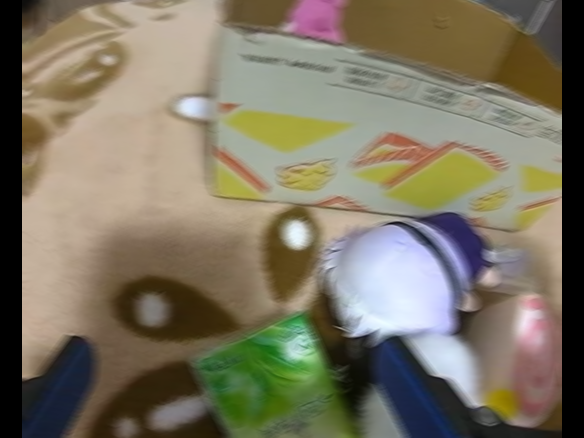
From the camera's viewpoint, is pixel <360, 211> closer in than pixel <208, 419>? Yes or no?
No.
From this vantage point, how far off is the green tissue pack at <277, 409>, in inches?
5.4 in.
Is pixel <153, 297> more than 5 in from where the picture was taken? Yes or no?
Yes.
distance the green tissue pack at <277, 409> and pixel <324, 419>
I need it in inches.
0.9 in.
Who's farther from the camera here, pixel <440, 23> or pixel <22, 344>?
Pixel <440, 23>.
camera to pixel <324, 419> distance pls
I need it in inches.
5.6 in.
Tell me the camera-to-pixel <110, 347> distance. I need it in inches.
6.3 in.
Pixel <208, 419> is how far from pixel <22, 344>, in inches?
4.3 in.
